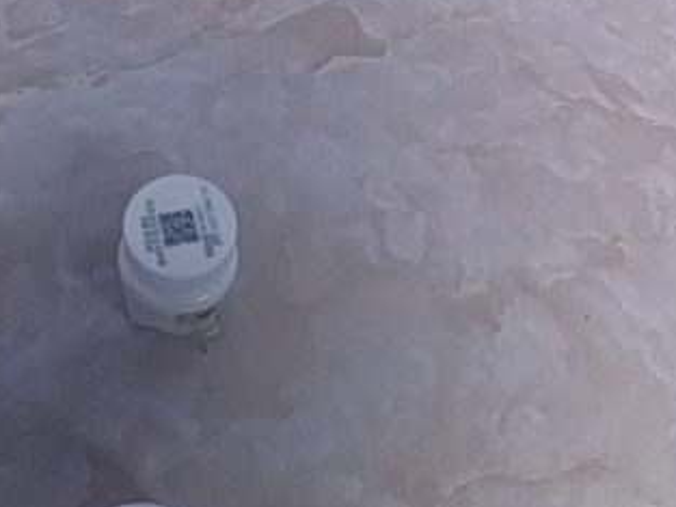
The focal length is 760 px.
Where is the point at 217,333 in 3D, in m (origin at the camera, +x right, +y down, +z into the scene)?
(-0.034, 0.022, 0.210)

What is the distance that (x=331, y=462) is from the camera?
0.202 metres

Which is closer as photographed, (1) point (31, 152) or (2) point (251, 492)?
(2) point (251, 492)

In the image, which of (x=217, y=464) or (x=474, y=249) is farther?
(x=474, y=249)

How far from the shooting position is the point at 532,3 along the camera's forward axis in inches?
11.33

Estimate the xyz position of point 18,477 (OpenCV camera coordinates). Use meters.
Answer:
(-0.083, 0.059, 0.183)

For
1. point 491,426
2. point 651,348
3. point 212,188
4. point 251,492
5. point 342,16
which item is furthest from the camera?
point 342,16

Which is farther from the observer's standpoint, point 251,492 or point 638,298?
point 638,298

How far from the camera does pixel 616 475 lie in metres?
0.216

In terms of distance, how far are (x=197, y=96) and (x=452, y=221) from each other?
0.297 feet

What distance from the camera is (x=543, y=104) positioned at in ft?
0.876

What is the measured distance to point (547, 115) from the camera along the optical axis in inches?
10.44

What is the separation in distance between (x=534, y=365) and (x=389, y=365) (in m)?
0.046

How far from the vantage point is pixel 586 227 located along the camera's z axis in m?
0.249

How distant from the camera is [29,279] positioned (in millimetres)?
205

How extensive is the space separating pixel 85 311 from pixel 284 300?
57mm

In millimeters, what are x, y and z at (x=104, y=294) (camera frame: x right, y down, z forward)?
(-65, 11, 207)

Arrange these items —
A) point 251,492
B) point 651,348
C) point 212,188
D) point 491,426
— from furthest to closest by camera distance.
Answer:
point 651,348 → point 491,426 → point 251,492 → point 212,188

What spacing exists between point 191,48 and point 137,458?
135 millimetres

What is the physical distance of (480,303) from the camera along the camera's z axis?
230 mm

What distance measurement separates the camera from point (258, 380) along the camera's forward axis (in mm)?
207

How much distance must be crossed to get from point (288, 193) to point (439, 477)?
9.5 centimetres

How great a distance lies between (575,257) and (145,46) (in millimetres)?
158
